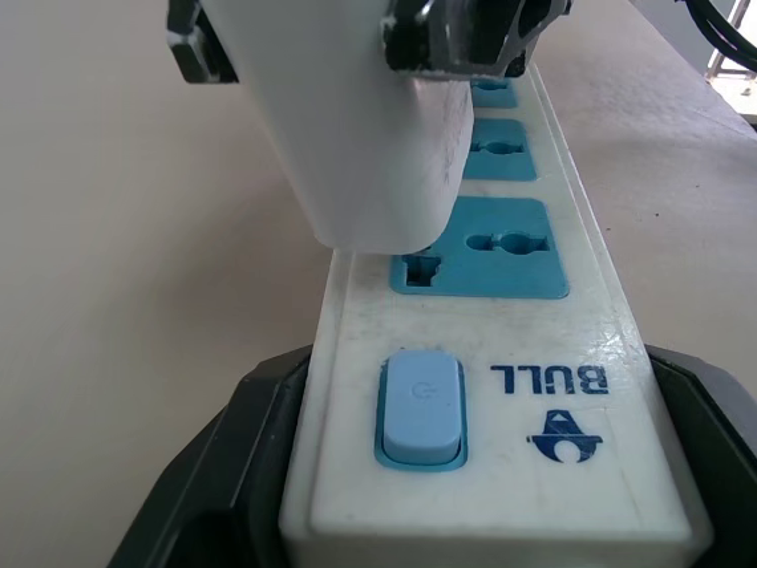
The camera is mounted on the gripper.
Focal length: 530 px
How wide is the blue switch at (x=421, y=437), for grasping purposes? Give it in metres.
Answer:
0.012 m.
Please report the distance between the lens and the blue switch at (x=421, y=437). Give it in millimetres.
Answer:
68 mm.
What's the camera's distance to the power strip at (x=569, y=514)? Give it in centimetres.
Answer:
6.6 cm.
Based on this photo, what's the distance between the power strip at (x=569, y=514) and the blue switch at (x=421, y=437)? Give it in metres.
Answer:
0.021 m.
